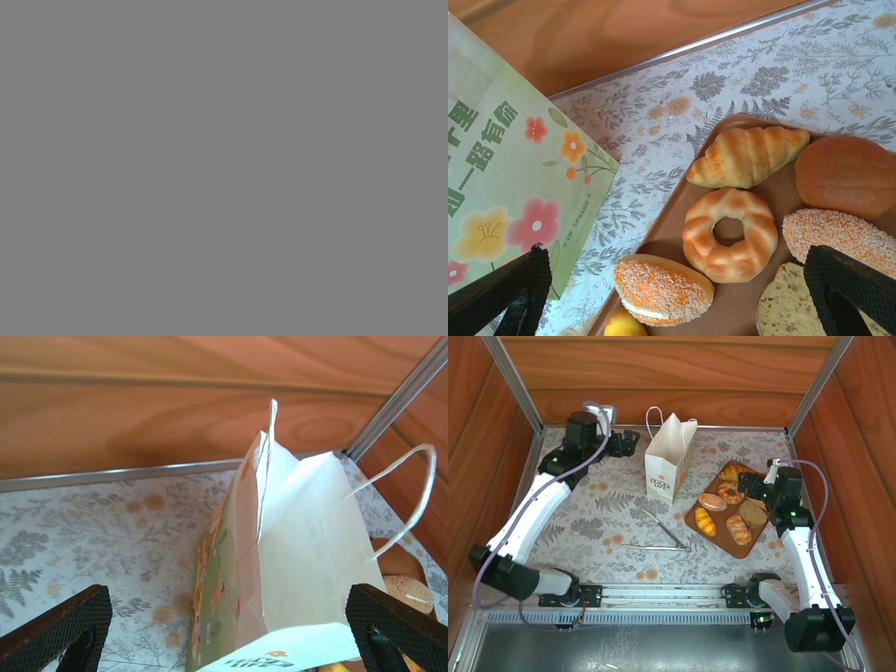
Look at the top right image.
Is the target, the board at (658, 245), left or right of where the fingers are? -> left
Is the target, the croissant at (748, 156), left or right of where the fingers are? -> right
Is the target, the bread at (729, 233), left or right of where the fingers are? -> right
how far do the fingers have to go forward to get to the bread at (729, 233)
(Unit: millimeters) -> 175
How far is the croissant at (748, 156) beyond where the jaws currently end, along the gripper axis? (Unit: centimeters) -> 20.6
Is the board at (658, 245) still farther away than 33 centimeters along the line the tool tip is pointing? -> no
